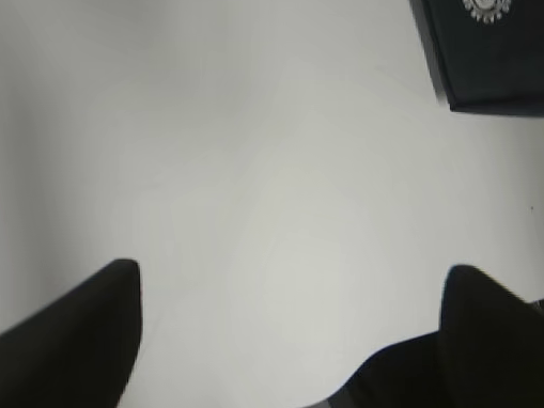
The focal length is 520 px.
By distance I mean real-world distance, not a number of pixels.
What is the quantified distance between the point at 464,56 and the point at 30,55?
0.934 feet

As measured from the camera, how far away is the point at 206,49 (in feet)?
1.156

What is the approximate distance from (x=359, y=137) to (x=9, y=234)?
24.8 centimetres

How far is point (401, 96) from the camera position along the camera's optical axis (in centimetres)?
36.1

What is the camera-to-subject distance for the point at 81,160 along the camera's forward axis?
1.180 feet

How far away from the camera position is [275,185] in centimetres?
36.7

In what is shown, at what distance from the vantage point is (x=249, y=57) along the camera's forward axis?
35.4 centimetres

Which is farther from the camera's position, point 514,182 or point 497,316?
point 514,182

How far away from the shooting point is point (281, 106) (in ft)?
1.179

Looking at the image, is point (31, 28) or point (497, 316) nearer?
point (497, 316)

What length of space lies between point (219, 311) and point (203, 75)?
0.541 feet

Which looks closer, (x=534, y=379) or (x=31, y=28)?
(x=534, y=379)

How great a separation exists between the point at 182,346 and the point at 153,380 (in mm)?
31

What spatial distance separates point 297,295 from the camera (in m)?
0.378

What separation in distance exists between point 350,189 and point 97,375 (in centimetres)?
28.6

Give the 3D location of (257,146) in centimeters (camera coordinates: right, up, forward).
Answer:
(-1.0, 4.0, 36.3)

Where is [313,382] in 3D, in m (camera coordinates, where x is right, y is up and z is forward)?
(0.030, -0.128, 0.386)

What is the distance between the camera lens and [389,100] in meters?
0.361

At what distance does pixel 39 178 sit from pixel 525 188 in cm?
33.7

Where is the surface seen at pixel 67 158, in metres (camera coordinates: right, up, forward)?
(-0.138, 0.031, 0.359)

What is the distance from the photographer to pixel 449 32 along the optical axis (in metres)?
0.340
